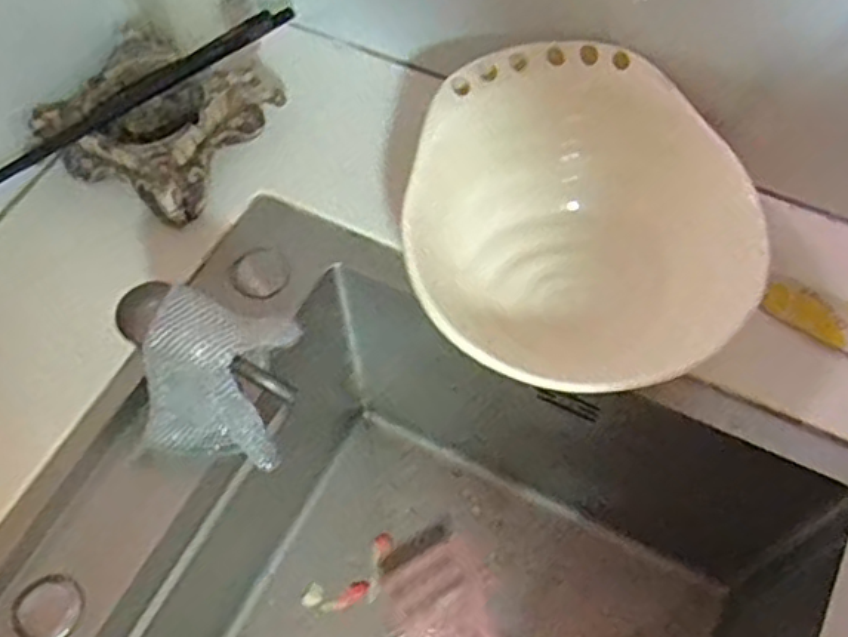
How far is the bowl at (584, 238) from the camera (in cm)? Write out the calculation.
Opposite edges: (400, 217), (766, 217)
Actual size ≈ 22.1 cm
Apparent size = 766 − 400 = 366 px
Focal length ≈ 830 px
Depth = focal length × actual size ÷ apparent size = 830 × 22.1 ÷ 366 = 50.1 cm
